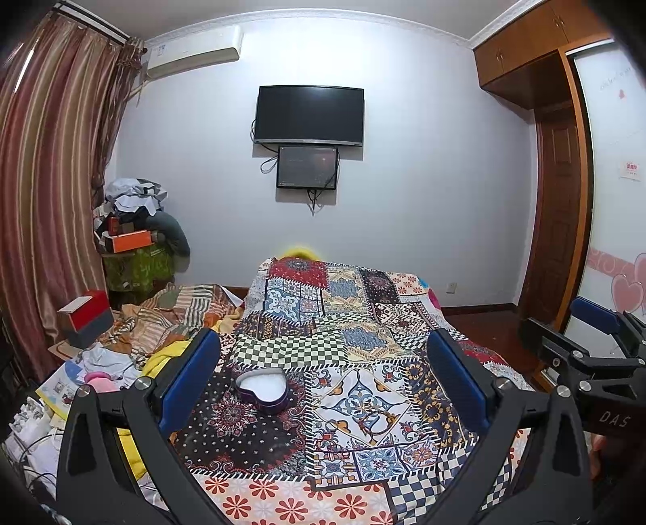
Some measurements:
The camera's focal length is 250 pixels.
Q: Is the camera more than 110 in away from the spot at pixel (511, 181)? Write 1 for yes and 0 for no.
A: 0
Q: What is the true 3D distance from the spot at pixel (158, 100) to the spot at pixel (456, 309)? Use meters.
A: 3.149 m
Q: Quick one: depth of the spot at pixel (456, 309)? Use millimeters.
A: 1959 mm
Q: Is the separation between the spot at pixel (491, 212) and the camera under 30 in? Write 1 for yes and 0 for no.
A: 0
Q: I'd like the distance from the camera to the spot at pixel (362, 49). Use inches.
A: 53.9 in
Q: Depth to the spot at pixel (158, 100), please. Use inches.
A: 54.6 in
